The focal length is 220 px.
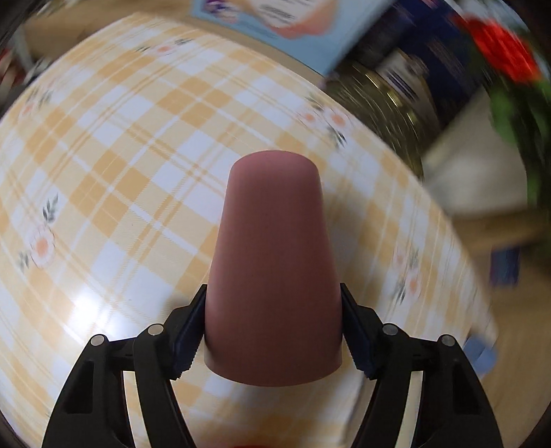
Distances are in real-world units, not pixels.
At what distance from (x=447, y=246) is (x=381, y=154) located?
17.5cm

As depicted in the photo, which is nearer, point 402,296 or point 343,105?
point 402,296

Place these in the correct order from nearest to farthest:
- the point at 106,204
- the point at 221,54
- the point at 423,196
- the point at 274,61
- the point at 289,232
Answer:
the point at 289,232 < the point at 106,204 < the point at 221,54 < the point at 274,61 < the point at 423,196

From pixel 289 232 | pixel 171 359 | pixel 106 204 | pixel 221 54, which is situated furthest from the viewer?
pixel 221 54

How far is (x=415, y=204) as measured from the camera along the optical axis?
230 mm

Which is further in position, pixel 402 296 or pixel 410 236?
pixel 410 236

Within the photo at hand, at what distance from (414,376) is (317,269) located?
24.6 cm

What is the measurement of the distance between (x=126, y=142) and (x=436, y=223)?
365 mm

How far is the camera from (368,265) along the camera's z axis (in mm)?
179

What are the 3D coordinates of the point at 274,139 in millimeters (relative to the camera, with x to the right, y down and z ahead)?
(-1, -71, 173)

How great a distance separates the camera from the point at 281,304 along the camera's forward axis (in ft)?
0.25

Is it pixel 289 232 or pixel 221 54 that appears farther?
pixel 221 54

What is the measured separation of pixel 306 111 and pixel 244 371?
0.22 metres

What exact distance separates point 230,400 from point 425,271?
0.24 meters

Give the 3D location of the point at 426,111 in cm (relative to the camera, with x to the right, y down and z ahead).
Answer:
(33.7, -25.4, 34.8)

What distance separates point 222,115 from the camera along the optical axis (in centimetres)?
16.1

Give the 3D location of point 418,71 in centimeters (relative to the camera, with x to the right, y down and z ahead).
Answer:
(29.2, -31.2, 28.7)

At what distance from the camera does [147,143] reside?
0.13m

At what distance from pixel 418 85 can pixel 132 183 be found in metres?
0.52

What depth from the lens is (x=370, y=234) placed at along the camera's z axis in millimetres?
188

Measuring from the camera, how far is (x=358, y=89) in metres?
0.29

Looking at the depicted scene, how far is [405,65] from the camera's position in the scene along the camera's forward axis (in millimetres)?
294

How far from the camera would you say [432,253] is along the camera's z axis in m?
0.23
